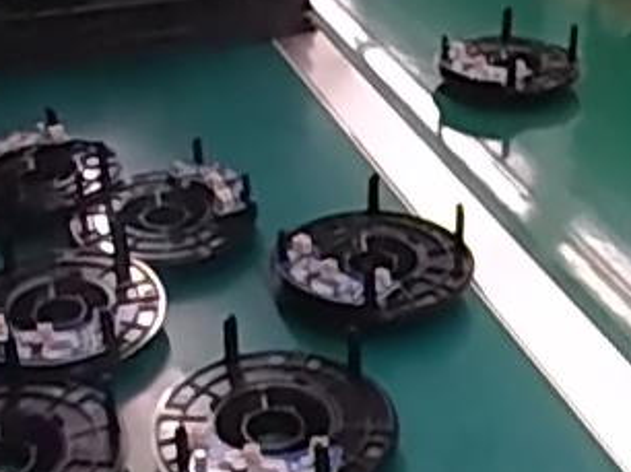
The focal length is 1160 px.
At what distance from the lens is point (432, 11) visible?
135.0 centimetres

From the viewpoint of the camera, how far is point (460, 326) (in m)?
0.583

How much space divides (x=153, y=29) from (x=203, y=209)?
1.023 feet

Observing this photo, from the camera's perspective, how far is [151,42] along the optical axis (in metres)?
0.939

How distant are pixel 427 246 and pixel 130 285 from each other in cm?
15.8

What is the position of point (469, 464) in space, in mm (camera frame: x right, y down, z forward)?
(65, 97, 501)

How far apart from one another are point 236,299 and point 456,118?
26.0cm

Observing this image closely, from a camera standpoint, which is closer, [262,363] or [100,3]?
[262,363]

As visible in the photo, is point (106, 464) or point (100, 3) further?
point (100, 3)

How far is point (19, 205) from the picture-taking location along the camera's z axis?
2.176 feet

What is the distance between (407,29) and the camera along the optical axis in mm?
1345

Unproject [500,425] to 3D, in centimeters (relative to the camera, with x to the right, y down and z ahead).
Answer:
(8.2, 8.4, 52.4)

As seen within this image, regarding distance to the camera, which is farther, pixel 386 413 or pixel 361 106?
pixel 361 106

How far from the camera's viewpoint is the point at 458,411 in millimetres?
539

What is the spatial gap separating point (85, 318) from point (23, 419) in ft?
0.228

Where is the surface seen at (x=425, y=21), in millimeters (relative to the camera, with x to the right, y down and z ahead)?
(129, -251, 1357)

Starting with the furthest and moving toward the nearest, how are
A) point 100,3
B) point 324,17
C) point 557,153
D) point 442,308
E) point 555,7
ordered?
point 557,153, point 555,7, point 324,17, point 100,3, point 442,308

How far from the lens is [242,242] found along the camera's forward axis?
0.623m

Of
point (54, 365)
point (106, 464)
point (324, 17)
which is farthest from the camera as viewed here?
point (324, 17)

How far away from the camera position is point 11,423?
1.638 feet

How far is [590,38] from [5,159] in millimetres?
790

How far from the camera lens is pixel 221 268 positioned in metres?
0.613

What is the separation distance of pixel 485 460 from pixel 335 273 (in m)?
0.127
